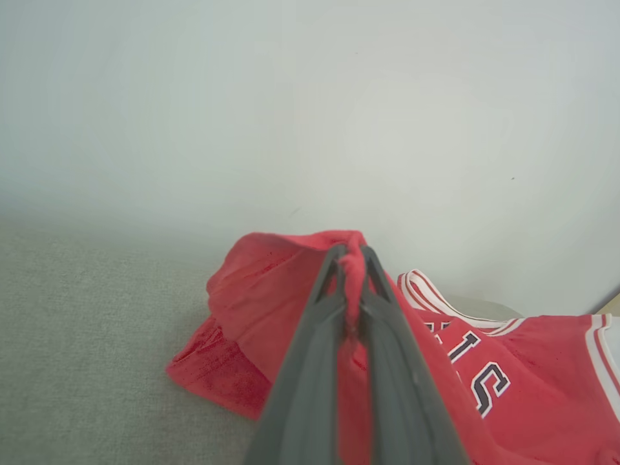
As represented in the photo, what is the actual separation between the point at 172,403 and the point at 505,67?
585 mm

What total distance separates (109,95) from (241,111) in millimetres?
143

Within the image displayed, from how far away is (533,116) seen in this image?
0.509 meters

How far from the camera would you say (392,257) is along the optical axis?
60.9 centimetres

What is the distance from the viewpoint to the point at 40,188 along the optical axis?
403 mm

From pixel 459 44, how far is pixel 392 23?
107 mm

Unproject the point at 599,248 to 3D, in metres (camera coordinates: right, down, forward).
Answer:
(0.820, 0.043, 0.792)

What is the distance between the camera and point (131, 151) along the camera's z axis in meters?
0.404

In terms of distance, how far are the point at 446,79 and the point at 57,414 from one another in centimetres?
53.7

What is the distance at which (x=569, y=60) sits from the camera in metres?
0.467

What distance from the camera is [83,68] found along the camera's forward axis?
1.144 feet

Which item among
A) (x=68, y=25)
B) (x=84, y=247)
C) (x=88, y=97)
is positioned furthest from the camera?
(x=88, y=97)

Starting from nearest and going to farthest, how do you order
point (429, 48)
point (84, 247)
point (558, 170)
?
point (84, 247), point (429, 48), point (558, 170)

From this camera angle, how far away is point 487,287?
75.5cm

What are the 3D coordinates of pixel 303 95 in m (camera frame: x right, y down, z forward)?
(-0.007, -0.177, 0.411)

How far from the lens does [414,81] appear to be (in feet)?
1.422

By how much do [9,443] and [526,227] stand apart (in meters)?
0.828

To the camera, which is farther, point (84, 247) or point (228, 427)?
point (84, 247)

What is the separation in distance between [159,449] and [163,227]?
0.346 m

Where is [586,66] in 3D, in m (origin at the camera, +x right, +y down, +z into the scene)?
(0.464, -0.283, 0.478)

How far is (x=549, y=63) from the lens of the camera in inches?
18.19

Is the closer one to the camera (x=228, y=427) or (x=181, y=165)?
(x=228, y=427)

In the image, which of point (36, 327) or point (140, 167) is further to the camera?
point (140, 167)
